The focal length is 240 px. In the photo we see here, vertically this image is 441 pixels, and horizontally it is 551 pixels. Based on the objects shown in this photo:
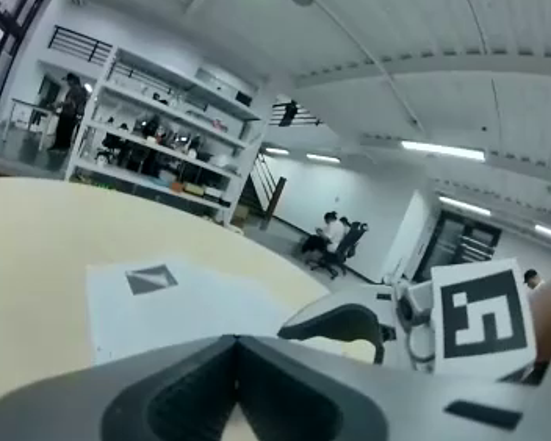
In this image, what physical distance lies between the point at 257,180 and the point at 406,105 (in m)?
4.231

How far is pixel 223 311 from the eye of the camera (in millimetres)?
345

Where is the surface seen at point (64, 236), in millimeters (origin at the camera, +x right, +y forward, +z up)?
(-403, 348, -32)

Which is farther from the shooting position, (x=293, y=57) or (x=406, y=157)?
(x=406, y=157)

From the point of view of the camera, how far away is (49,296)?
214 mm

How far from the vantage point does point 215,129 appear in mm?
2561

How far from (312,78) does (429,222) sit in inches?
184.53

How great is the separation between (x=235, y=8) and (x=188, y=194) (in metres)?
2.334

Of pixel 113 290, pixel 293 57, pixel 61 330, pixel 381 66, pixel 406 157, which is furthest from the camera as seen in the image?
pixel 406 157

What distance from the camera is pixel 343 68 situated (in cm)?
281.3

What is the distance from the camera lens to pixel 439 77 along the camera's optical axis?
6.478 ft

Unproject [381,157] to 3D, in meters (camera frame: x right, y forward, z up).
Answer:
(2.366, 5.048, 1.395)

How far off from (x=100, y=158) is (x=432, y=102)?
407.2 centimetres

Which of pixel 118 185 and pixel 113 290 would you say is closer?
pixel 113 290

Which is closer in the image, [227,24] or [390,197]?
[227,24]

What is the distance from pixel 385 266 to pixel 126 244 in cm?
542.3

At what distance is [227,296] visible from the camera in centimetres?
39.5

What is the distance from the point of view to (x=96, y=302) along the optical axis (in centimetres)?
24.5

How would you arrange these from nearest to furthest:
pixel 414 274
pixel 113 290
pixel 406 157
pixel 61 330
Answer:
pixel 61 330, pixel 113 290, pixel 406 157, pixel 414 274

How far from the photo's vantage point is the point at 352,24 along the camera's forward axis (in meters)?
1.981

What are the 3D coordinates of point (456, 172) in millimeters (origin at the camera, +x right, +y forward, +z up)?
(3719, 4300, 959)

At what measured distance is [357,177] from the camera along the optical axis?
546.8 cm

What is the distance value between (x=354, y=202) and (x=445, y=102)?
3.133m
